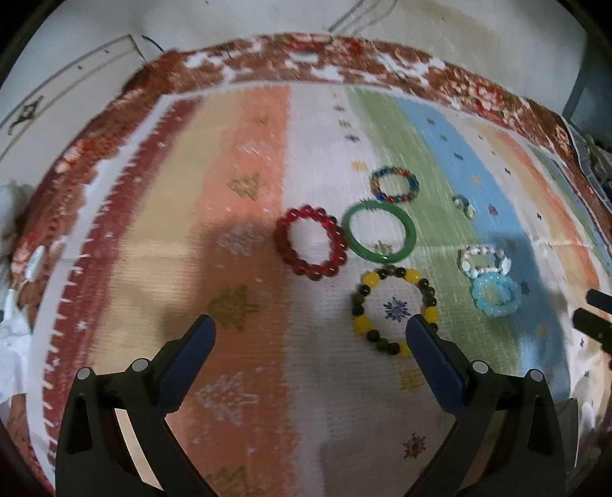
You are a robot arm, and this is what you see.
> Quick one: depth of pixel column 439, row 307?
(1) 11 inches
(2) 7 inches
(3) 30 inches
(4) 18 inches
(2) 7 inches
> distance from camera to pixel column 266, row 437?
(1) 5 inches
(2) 3 inches
(1) 5 inches
> What's the distance to pixel column 108, row 262 from the camera position?
(1) 11 inches
(2) 7 inches
(2) 7 inches
